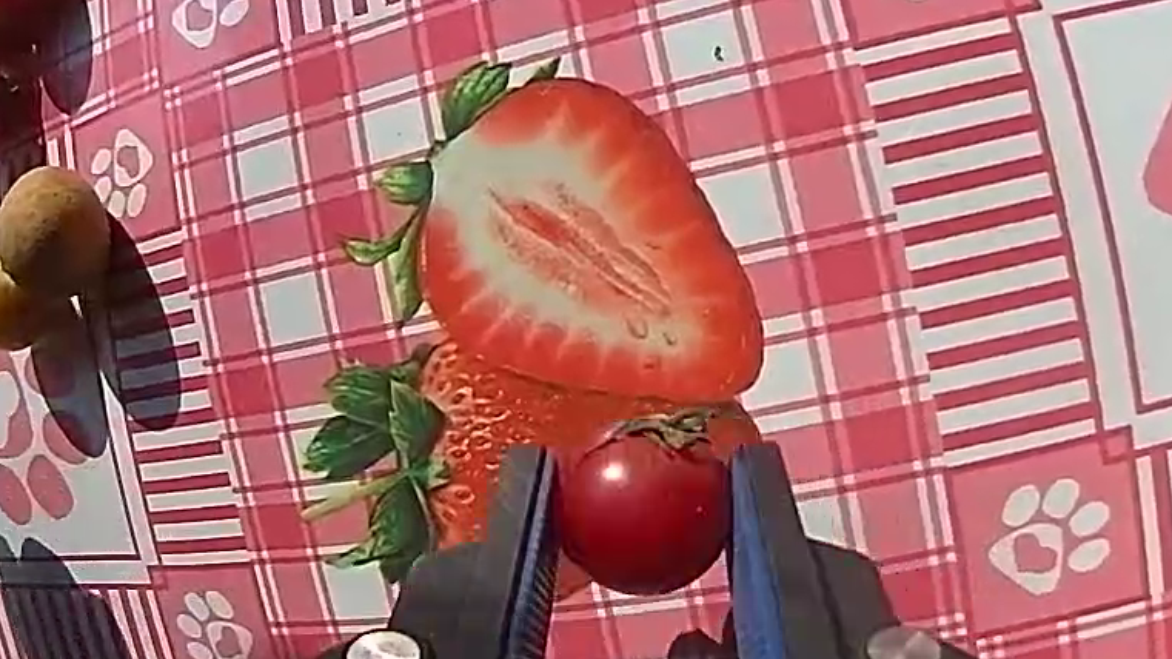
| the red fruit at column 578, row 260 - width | 5.1 cm |
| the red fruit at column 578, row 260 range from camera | 14.6 cm |
